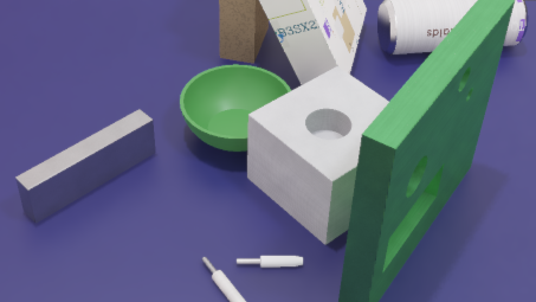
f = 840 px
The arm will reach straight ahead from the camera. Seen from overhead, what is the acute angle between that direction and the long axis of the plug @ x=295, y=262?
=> around 86°
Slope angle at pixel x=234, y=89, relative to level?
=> around 55°
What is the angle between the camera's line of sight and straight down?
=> around 46°
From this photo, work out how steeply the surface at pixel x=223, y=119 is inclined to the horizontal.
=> around 1°
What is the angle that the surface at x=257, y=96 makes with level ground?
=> around 51°
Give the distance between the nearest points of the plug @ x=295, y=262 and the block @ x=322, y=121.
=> around 24 mm
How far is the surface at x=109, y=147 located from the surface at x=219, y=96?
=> around 124 mm
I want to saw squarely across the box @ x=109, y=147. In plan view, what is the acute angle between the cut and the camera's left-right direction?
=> around 44°
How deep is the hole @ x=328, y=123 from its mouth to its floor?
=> around 22 mm
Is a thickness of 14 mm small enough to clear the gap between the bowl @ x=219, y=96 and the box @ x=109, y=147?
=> yep
